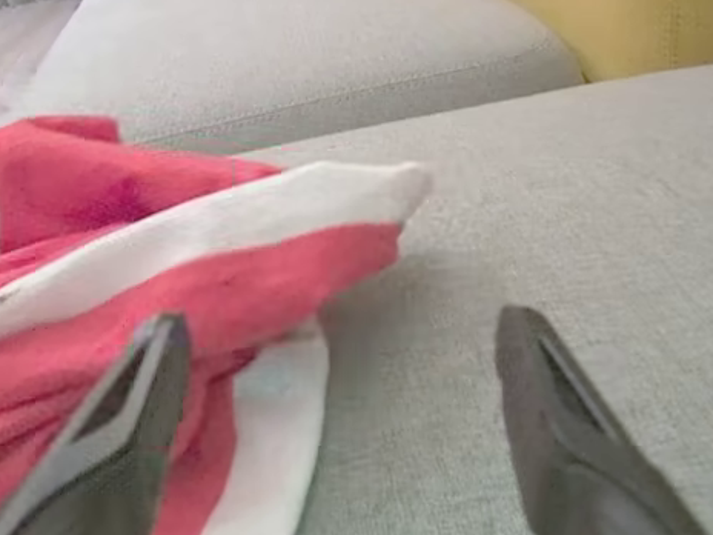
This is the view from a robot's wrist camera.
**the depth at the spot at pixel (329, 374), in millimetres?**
256 mm or so.

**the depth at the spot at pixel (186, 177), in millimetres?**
242 mm or so.

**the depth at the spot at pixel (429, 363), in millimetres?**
253 mm or so.

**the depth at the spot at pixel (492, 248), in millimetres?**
307 mm or so.

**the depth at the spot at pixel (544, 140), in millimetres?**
398 mm or so.

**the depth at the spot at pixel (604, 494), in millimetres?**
77 mm or so.

